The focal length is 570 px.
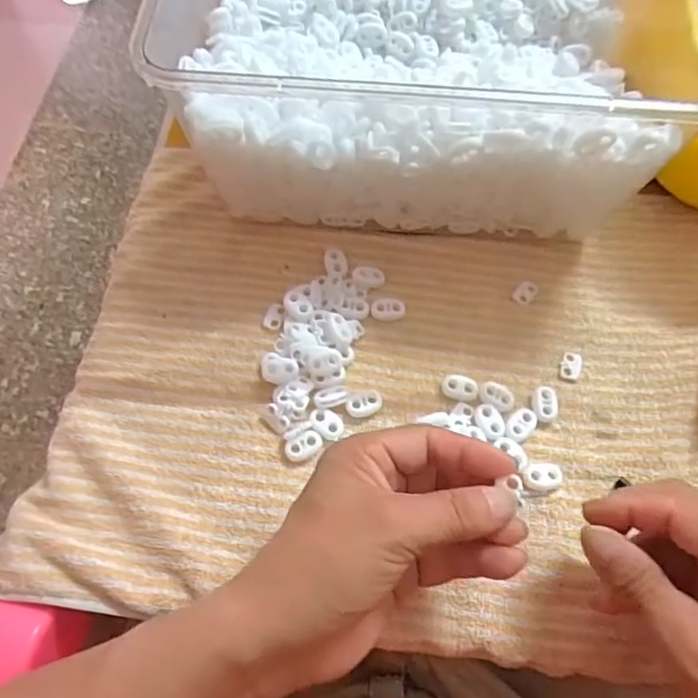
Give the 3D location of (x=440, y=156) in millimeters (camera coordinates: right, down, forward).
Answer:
(52, -109, 320)

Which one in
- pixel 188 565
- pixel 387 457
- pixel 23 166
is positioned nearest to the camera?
pixel 387 457

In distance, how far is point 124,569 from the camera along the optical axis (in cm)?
30.2

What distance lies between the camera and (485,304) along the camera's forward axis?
0.382 meters

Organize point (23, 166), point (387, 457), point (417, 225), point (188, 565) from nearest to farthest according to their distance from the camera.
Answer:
point (387, 457) → point (188, 565) → point (417, 225) → point (23, 166)

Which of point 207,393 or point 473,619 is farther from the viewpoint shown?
point 207,393

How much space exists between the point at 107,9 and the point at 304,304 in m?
1.218

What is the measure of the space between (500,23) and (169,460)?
36.5 cm

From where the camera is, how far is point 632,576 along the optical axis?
249 millimetres

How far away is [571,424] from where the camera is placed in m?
0.350

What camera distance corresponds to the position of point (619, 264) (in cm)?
40.3

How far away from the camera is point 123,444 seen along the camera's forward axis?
332 mm

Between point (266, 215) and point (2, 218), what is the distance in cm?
85.6

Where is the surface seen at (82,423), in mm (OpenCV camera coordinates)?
(-159, 44, 338)

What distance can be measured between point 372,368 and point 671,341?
0.199 meters

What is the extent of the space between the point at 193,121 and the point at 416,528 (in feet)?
0.798

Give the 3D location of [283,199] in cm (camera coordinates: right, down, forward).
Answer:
(-4.2, -9.6, 36.4)

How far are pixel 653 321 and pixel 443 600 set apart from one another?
0.231 meters

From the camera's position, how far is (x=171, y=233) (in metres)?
0.396

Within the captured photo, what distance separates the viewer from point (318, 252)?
394 mm

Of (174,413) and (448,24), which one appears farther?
(448,24)

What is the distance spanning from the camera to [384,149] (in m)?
0.316

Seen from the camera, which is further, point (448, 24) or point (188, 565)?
point (448, 24)
